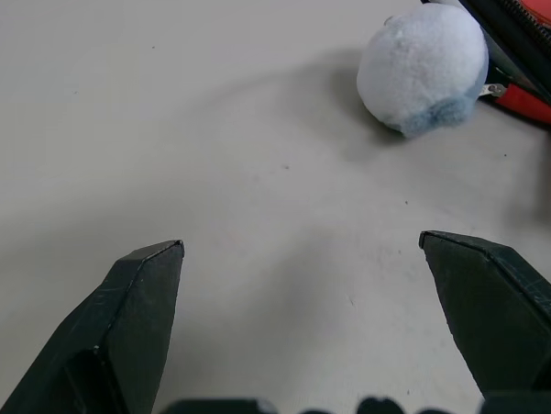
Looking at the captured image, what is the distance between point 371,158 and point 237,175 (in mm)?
75

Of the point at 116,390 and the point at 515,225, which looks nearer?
the point at 116,390

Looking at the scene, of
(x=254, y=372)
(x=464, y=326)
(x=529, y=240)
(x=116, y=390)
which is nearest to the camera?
(x=116, y=390)

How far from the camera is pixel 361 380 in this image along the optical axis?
123mm

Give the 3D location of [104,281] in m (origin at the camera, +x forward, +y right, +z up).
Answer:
(0.070, -0.033, -0.015)

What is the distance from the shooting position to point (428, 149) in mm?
208

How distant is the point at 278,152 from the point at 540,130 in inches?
7.23

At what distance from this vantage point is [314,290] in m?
0.14

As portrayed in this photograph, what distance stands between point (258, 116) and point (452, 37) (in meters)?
0.11

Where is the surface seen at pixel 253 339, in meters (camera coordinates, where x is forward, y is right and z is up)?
(0.124, -0.008, -0.045)

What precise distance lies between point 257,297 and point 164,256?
2.23 inches

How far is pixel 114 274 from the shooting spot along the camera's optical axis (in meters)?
0.07

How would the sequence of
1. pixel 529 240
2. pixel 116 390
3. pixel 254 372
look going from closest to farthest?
pixel 116 390 → pixel 254 372 → pixel 529 240

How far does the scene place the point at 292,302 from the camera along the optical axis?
0.14m

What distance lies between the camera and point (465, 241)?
0.09 m

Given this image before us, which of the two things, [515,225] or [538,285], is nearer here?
[538,285]

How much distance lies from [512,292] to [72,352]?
78 mm

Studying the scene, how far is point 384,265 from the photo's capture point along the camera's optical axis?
158 mm

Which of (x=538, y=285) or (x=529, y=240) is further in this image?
(x=529, y=240)

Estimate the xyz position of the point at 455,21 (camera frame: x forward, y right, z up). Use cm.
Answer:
(18.3, 9.1, 9.5)

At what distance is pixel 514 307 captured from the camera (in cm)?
6.8

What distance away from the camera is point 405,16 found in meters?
0.20

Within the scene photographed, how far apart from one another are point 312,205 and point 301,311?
0.05 m
